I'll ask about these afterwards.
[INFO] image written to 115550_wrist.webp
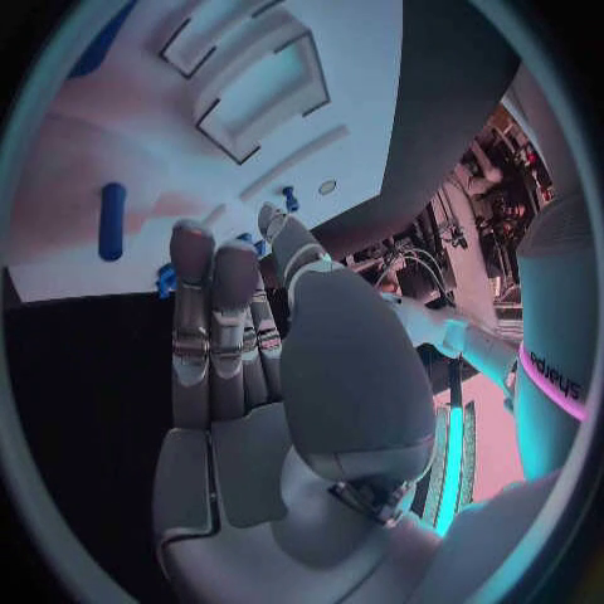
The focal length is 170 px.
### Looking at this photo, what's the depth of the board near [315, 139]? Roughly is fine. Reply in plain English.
I'd say 5in.

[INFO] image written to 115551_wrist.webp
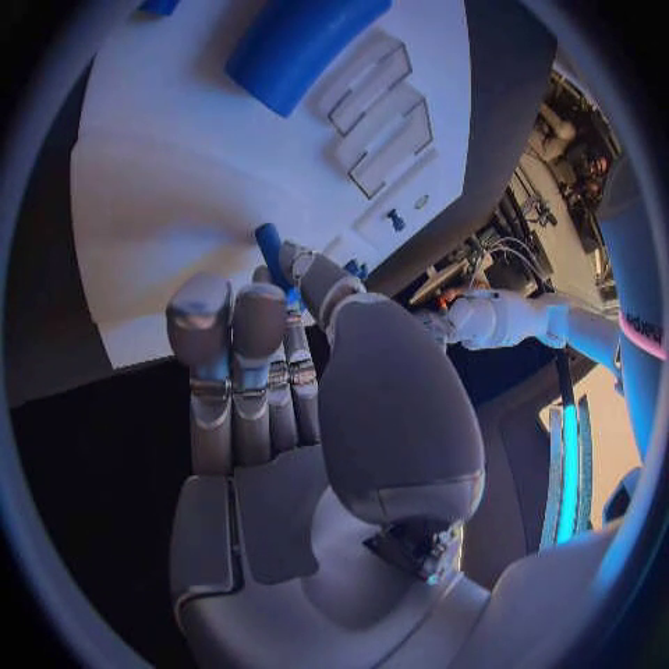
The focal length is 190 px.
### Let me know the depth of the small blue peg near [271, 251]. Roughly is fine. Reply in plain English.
Roughly 5in.

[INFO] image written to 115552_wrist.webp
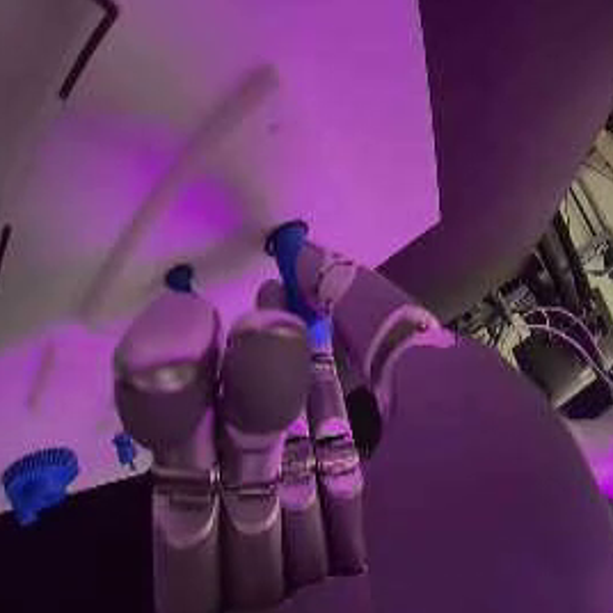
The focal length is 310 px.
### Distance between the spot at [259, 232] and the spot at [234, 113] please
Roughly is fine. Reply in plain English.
I'd say 2in.

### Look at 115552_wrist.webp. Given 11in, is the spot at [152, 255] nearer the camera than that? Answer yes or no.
yes

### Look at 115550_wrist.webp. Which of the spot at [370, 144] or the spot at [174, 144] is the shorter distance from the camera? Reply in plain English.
The spot at [174, 144], by the look of it.

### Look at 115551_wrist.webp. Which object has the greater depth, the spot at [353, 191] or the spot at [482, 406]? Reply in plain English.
The spot at [482, 406], by depth.

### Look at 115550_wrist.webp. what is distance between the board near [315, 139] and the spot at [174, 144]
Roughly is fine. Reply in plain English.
Somewhere around 4in.

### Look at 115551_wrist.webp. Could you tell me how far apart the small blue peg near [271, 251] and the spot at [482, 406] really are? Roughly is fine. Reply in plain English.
My estimate is 121in.

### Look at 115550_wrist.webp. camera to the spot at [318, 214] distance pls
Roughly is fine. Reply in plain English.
The camera is 10in from the spot at [318, 214].

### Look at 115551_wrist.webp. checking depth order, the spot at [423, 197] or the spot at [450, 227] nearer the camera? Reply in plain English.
Closer: the spot at [423, 197]

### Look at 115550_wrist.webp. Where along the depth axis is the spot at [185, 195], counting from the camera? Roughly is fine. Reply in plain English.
Around 5in.

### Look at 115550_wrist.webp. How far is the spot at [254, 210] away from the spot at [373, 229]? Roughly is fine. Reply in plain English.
Just about 15in.

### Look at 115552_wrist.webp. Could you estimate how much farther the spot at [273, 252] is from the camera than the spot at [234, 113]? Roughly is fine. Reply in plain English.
Around 2in deeper.

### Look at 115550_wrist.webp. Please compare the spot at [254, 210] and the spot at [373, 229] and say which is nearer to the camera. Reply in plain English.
The spot at [254, 210] is closer to the camera.

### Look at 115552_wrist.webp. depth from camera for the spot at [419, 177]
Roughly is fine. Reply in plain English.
About 7in from the camera.

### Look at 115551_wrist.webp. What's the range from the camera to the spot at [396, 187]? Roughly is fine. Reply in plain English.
The spot at [396, 187] sits about 6in away.

